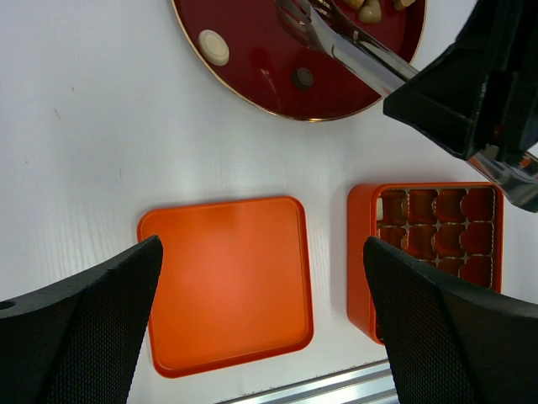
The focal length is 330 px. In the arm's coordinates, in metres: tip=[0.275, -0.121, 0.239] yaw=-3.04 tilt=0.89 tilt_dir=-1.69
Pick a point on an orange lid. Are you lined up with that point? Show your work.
Orange lid: pixel (232, 305)
Where the gripper would land if it went straight down: (212, 217)
Offset right in the picture ≈ 0.022 m
Offset up in the picture ≈ -0.101 m
Picture right, in the arm's axes = (cos(yaw), sin(yaw)) = (cos(-3.04), sin(-3.04)) = (-0.995, -0.101)
Picture up, in the arm's axes = (-sin(yaw), cos(yaw)) = (0.101, -0.995)
Move = offset right * picture right + offset up * picture up = 0.022 * (-0.995, -0.101) + (-0.101) * (0.101, -0.995) = (-0.032, 0.098) m
New position = tip + move = (0.275, -0.121) + (-0.032, 0.098) = (0.243, -0.023) m
Length of the move = sqrt((-0.032)^2 + 0.098^2) = 0.103 m
Lined up (within 0.02 m)? 0.103 >= 0.02, so no
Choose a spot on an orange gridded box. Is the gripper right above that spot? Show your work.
Orange gridded box: pixel (445, 223)
Where the gripper would land if it went straight down: (212, 217)
Offset right in the picture ≈ 0.271 m
Offset up in the picture ≈ -0.011 m
Picture right, in the arm's axes = (cos(yaw), sin(yaw)) = (cos(-3.04), sin(-3.04)) = (-0.995, -0.101)
Picture up, in the arm's axes = (-sin(yaw), cos(yaw)) = (0.101, -0.995)
Move = offset right * picture right + offset up * picture up = 0.271 * (-0.995, -0.101) + (-0.011) * (0.101, -0.995) = (-0.271, -0.016) m
New position = tip + move = (0.275, -0.121) + (-0.271, -0.016) = (0.004, -0.137) m
Length of the move = sqrt((-0.271)^2 + (-0.016)^2) = 0.271 m
Lined up (within 0.02 m)? 0.271 >= 0.02, so no
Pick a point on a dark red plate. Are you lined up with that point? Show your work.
Dark red plate: pixel (266, 56)
Where the gripper would land if it went straight down: (212, 217)
Offset right in the picture ≈ 0.058 m
Offset up in the picture ≈ 0.179 m
Picture right, in the arm's axes = (cos(yaw), sin(yaw)) = (cos(-3.04), sin(-3.04)) = (-0.995, -0.101)
Picture up, in the arm's axes = (-sin(yaw), cos(yaw)) = (0.101, -0.995)
Move = offset right * picture right + offset up * picture up = 0.058 * (-0.995, -0.101) + 0.179 * (0.101, -0.995) = (-0.040, -0.184) m
New position = tip + move = (0.275, -0.121) + (-0.040, -0.184) = (0.235, -0.305) m
Length of the move = sqrt((-0.040)^2 + (-0.184)^2) = 0.188 m
Lined up (within 0.02 m)? 0.188 >= 0.02, so no
